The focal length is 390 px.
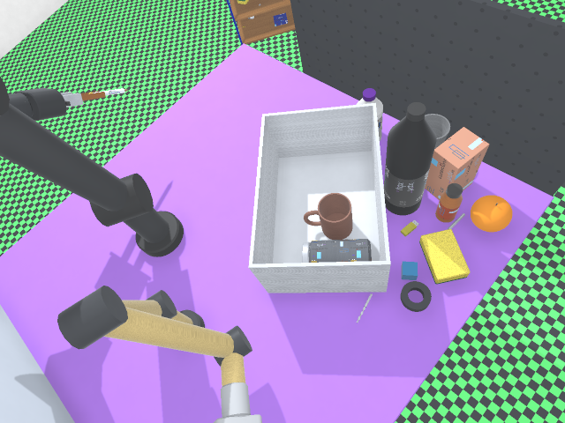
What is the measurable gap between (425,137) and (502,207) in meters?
0.258

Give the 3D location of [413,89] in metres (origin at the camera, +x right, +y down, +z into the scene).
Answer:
(0.433, -0.403, 1.277)

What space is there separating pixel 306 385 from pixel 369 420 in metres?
0.132

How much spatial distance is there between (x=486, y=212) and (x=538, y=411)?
1.001m

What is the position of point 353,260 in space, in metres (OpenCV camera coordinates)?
(0.148, 0.102, 0.805)

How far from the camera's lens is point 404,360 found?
2.495 feet

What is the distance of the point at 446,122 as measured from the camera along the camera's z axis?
0.899 m

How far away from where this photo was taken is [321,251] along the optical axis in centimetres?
82.0

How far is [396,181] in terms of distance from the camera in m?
0.793

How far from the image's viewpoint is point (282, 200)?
0.983m

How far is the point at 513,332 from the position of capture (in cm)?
147.6

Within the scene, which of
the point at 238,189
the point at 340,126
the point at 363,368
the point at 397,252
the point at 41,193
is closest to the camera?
the point at 363,368

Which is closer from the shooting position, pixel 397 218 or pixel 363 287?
pixel 363 287

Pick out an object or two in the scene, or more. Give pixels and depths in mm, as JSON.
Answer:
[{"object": "jar", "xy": [336, 250], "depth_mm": 814}, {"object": "box", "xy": [455, 161], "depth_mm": 775}, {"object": "cube", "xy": [410, 270], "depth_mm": 811}, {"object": "bottle", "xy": [408, 160], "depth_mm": 717}]

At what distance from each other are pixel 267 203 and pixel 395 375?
0.444m

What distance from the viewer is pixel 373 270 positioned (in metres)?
0.717

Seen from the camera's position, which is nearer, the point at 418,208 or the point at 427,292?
the point at 427,292

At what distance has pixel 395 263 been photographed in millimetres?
856
